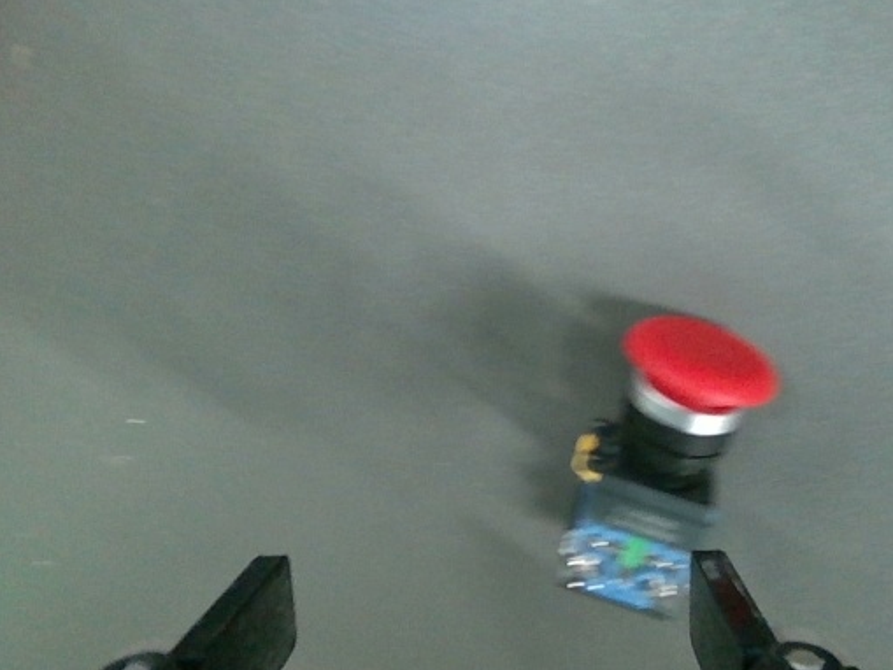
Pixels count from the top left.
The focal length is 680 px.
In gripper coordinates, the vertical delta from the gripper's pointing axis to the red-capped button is 5.7 centimeters up.
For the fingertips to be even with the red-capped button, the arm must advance 0.7 centimeters.
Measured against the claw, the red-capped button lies right.
